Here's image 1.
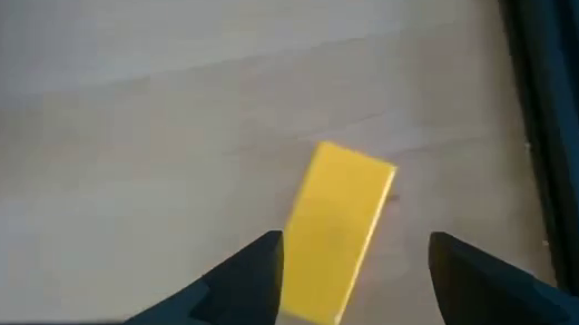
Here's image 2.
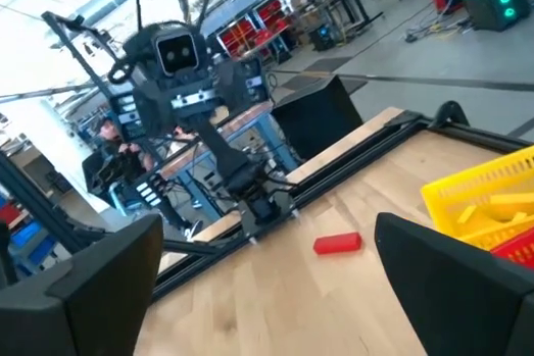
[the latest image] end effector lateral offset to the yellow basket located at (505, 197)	Right by 30.5 cm
